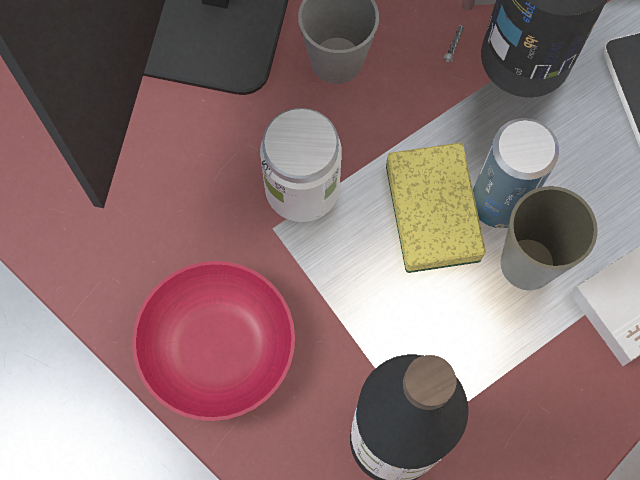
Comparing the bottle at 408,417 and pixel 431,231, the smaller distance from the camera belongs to the bottle at 408,417.
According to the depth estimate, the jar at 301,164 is 851 mm from the camera.
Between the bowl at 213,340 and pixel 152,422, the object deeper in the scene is pixel 152,422.
